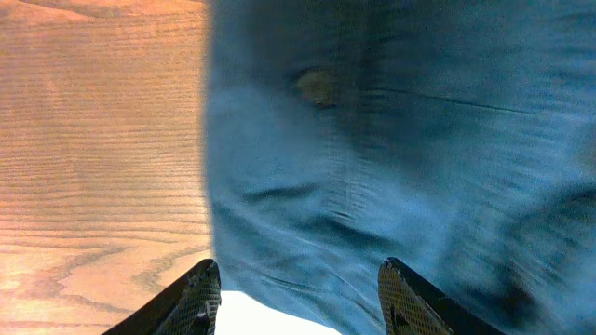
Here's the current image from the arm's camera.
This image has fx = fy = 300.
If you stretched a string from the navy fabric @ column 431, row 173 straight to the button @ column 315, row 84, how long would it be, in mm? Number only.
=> 114
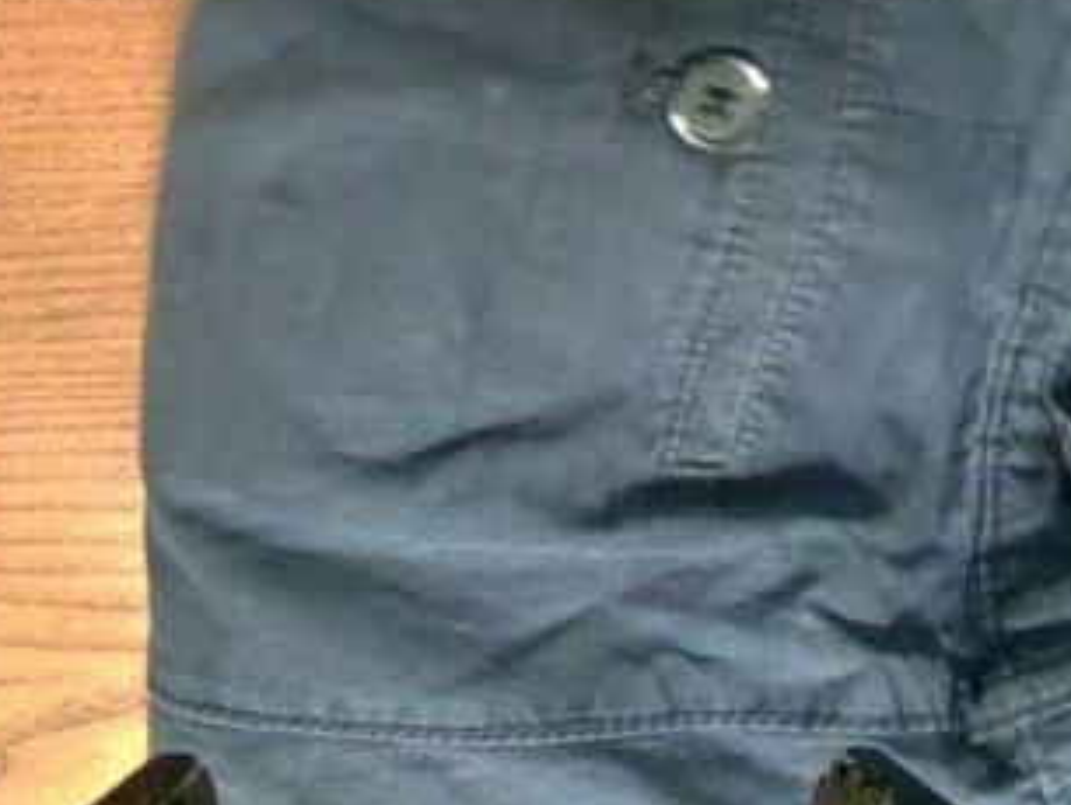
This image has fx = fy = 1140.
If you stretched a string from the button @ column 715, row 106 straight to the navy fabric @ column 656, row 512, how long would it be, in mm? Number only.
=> 83
